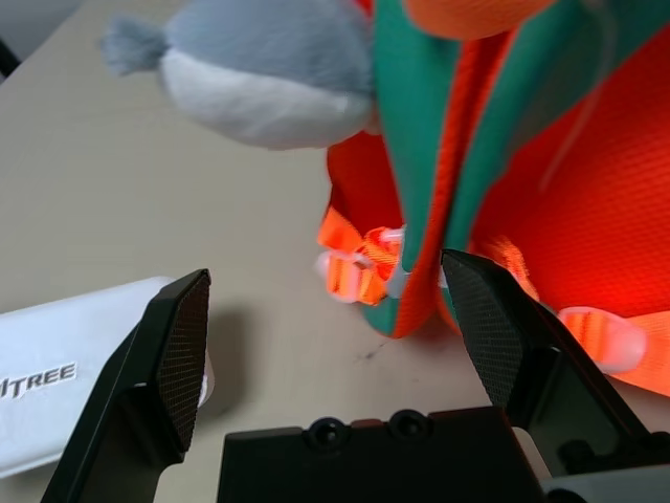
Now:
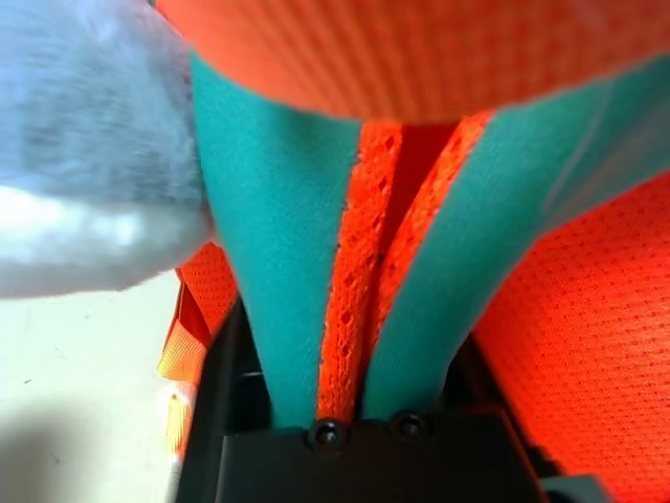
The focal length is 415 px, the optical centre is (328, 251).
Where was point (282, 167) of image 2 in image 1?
[436, 88]
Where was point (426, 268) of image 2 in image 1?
[508, 130]
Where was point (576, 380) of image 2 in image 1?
[637, 233]
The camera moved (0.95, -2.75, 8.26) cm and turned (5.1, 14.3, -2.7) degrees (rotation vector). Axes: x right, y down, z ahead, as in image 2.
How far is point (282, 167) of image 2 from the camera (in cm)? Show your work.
In image 1: (436, 88)
Lens distortion: small
Corrected for the turn = (436, 88) rotated by (-5.1, -14.3, 2.7) degrees = (335, 137)
Shift in x = 335 - 282 = 53 px
Pixels from centre = 335 - 328 = 7 px
Depth = (focal length * move right - pixels from centre * move ahead) / shift = (415 * 0.95 - 7 * 8.26) / 53 = (394.25 - 57.82) / 53 = 336.43 / 53 = 6.3 cm
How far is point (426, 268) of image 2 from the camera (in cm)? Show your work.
In image 1: (508, 130)
Lens distortion: small
Corrected for the turn = (508, 130) rotated by (-5.1, -14.3, 2.7) degrees = (397, 182)
Shift in y = 182 - 268 = -86 px
Pixels from centre = 182 - 251 = -69 px
Depth = (focal length * move down - pixels from centre * move ahead) / shift = (415 * (-2.75) - (-69) * 8.26) / (-86) = (-1141.25 - (-569.94)) / (-86) = -571.31 / (-86) = 6.6 cm
